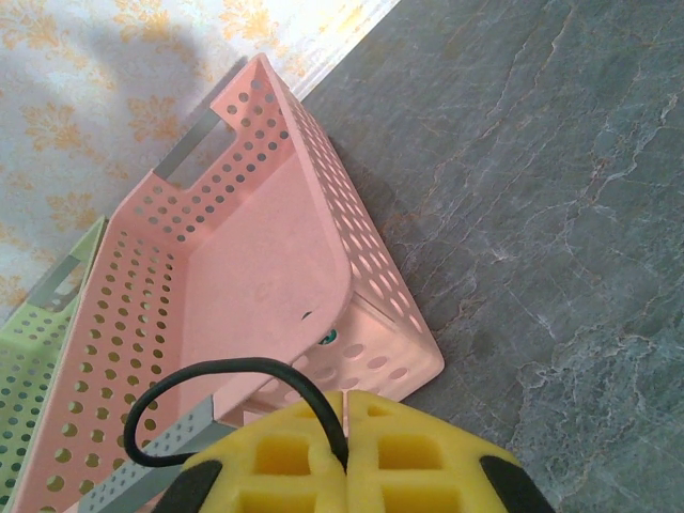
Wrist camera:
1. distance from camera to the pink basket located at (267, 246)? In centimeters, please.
33.2 cm.
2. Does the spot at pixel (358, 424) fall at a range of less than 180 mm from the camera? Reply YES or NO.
YES.
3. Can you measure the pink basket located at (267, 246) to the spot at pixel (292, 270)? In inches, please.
1.9 in.
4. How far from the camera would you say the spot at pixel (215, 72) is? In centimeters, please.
42.1 cm.
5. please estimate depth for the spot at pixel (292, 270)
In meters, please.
0.293 m.
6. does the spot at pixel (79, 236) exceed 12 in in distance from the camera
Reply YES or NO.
YES.
